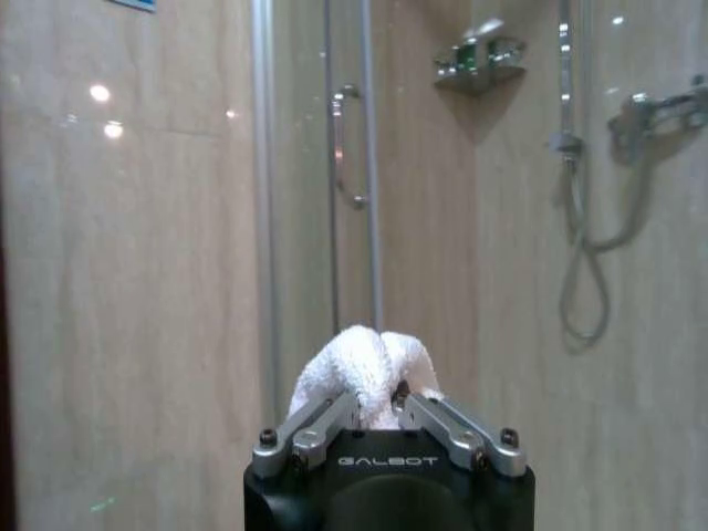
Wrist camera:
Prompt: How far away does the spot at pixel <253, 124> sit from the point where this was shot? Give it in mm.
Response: The spot at pixel <253, 124> sits about 957 mm away.

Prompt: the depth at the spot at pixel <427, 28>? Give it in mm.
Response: Depth: 1299 mm.

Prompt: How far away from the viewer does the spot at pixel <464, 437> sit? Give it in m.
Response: Estimated at 0.139 m.

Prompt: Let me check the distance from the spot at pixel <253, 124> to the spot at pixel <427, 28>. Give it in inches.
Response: I get 28.7 in.

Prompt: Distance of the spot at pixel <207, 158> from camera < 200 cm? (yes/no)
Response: yes

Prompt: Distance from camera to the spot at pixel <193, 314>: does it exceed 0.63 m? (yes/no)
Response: yes

